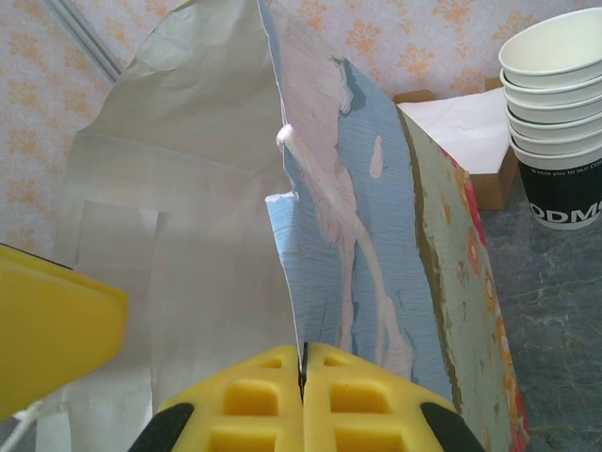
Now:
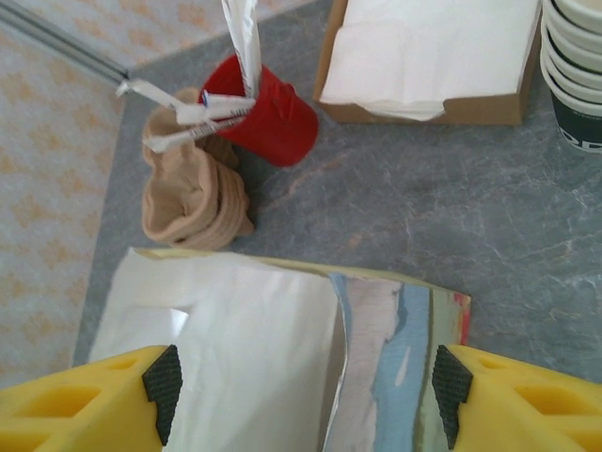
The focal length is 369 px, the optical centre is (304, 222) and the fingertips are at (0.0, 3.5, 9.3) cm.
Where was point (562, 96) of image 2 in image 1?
[522, 152]
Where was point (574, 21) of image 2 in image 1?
[516, 82]
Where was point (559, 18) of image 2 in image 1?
[508, 83]
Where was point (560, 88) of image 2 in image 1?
[520, 149]
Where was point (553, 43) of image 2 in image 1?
[509, 109]
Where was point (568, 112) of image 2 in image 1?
[530, 173]
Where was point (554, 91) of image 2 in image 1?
[517, 151]
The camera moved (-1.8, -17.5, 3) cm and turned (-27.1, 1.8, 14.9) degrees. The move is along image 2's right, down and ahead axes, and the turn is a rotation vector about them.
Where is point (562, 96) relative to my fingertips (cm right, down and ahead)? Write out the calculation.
Match in image 1: (522, 152)
Lens distortion: small
With the camera's turn undone = (522, 152) rotated by (27.1, -1.8, -14.9) degrees = (508, -134)
Disparity in y = -134 - 96 = -230 px
Pixels from centre = -134 - 222 = -356 px
Depth = (focal length * move down - pixels from centre * move ahead) / disparity = (369 * (-17.5) - (-356) * 3) / (-230) = (-6457.5 - (-1068)) / (-230) = -5389.5 / (-230) = 23.4 cm
Right of the camera: about 16.5 cm
Down from the camera: about -8.1 cm
Offset = (right, down, depth) - fingertips = (16.5, -8.1, 23.4) - (0.0, 3.5, 9.3) = (16.5, -11.6, 14.1) cm
Would the fingertips close on that exact spot? no
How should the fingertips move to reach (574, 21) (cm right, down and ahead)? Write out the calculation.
Match in image 1: (516, 82)
Lens distortion: small
With the camera's turn undone = (516, 82) rotated by (27.1, -1.8, -14.9) degrees = (501, -262)
Disparity in y = -262 - 21 = -283 px
Pixels from centre = -262 - 222 = -484 px
Depth = (focal length * move down - pixels from centre * move ahead) / disparity = (369 * (-17.5) - (-484) * 3) / (-283) = (-6457.5 - (-1452)) / (-283) = -5005.5 / (-283) = 17.7 cm
Right of the camera: about 13.1 cm
Down from the camera: about -9.8 cm
Offset = (right, down, depth) - fingertips = (13.1, -9.8, 17.7) - (0.0, 3.5, 9.3) = (13.1, -13.3, 8.4) cm
Would the fingertips close on that exact spot? no
